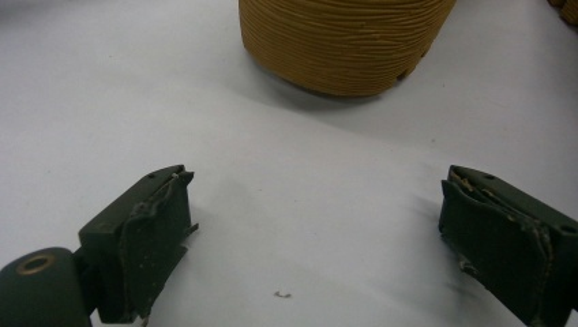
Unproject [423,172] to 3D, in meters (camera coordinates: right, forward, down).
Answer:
(0.051, 0.112, 0.004)

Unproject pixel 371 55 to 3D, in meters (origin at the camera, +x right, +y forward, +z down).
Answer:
(0.030, 0.107, -0.039)

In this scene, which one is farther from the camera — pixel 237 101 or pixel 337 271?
pixel 237 101

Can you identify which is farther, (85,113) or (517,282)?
(85,113)

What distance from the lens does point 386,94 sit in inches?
5.22

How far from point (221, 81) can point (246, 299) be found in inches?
3.71

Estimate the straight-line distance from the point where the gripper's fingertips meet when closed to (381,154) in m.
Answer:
0.029

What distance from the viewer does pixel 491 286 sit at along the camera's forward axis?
0.227 feet

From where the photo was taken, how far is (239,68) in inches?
5.56

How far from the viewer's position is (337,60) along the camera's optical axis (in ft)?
0.359

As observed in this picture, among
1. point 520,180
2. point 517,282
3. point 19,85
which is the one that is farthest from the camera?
point 19,85

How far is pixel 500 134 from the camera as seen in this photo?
0.121 metres

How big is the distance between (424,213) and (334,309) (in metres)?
0.046

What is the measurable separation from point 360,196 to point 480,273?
0.043m

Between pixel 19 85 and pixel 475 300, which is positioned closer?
pixel 475 300

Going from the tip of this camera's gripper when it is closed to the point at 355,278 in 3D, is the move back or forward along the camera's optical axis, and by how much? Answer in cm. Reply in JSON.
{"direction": "back", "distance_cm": 2.0}

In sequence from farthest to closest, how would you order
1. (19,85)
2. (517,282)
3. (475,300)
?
(19,85)
(475,300)
(517,282)

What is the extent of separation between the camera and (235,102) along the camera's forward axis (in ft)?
0.427

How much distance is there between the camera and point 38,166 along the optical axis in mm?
114

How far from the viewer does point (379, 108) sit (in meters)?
0.129

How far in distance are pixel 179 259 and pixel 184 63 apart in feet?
0.311

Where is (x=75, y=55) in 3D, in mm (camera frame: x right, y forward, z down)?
(-106, 147, -54)

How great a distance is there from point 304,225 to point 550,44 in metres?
0.160

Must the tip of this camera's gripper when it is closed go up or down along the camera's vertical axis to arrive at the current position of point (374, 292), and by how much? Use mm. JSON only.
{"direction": "down", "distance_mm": 33}

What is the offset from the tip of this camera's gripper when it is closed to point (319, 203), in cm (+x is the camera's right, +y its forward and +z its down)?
(0.2, -0.7, 0.8)

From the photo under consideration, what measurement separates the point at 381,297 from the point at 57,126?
0.142 metres

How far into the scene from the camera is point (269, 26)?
111mm
